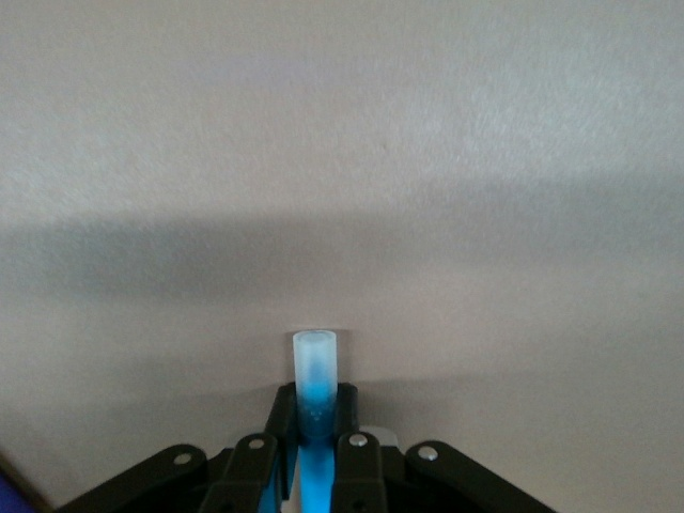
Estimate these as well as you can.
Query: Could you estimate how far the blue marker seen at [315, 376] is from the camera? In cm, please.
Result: Approx. 14.2 centimeters.
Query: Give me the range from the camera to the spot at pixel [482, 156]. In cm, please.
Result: Approx. 14.5 centimeters.
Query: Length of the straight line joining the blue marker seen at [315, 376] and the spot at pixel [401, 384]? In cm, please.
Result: Approx. 3.6 centimeters.
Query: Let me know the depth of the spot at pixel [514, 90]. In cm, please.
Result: Approx. 14.2 centimeters.
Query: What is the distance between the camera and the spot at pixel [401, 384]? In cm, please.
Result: Approx. 15.7 centimeters.
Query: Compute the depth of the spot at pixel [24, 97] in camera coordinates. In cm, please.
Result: Approx. 14.3 centimeters.
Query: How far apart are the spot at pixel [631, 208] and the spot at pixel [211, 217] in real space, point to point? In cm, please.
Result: Approx. 15.1 centimeters.
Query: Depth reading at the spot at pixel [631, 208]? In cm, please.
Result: Approx. 14.7 centimeters.
